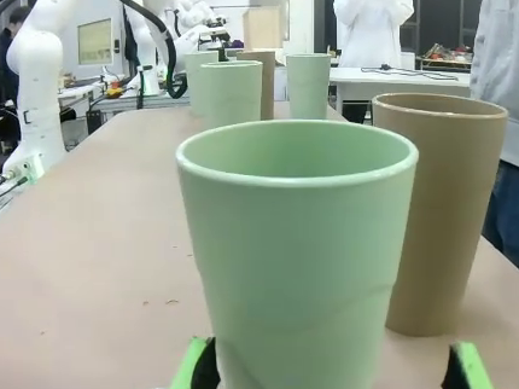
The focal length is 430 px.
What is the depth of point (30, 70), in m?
0.844
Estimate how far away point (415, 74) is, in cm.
226.1
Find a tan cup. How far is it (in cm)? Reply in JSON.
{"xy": [438, 220], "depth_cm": 25.7}
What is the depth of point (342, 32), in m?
2.527
